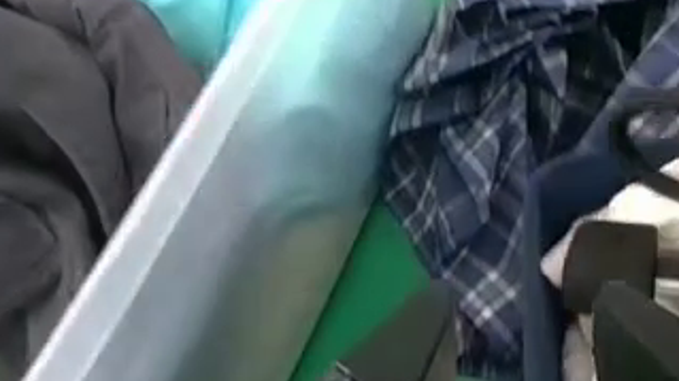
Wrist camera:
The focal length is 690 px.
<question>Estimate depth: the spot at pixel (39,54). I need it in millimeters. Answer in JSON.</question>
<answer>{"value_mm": 340}</answer>
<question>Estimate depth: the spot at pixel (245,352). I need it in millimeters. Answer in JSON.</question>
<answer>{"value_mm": 390}</answer>
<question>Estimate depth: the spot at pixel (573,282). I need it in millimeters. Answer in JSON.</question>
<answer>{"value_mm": 273}</answer>
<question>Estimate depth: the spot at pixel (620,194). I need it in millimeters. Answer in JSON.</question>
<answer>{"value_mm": 328}</answer>
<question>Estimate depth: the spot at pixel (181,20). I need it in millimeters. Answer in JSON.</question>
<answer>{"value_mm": 415}</answer>
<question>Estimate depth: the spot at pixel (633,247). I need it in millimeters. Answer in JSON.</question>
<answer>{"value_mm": 270}</answer>
